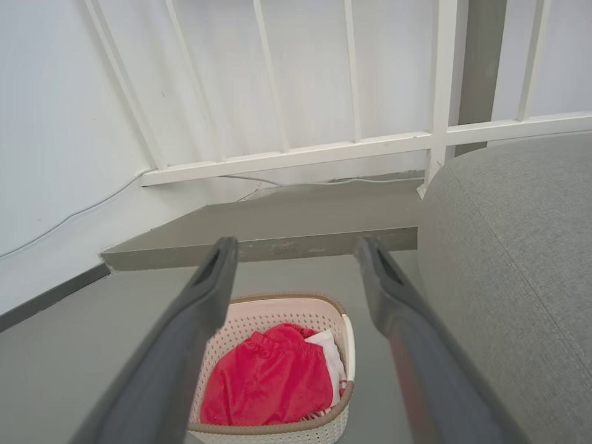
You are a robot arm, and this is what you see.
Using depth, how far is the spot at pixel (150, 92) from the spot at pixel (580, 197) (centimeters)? 95.1cm
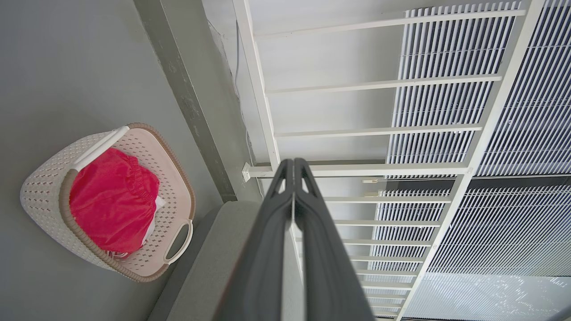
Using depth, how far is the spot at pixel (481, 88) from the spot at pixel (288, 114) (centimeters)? 74.1cm
